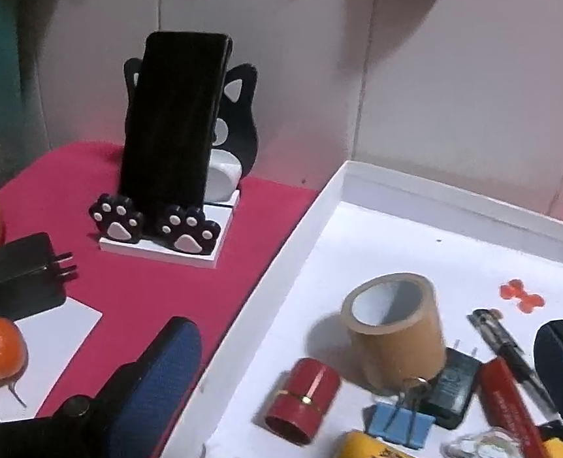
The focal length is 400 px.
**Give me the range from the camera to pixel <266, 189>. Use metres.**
0.381m.

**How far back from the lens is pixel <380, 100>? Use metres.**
0.316m.

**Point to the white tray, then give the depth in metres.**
<268, 297>, 0.248m

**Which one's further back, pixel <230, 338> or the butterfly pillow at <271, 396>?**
I don't see any butterfly pillow in this image.

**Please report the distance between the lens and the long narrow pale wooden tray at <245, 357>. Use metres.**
I can't find the long narrow pale wooden tray in this picture.

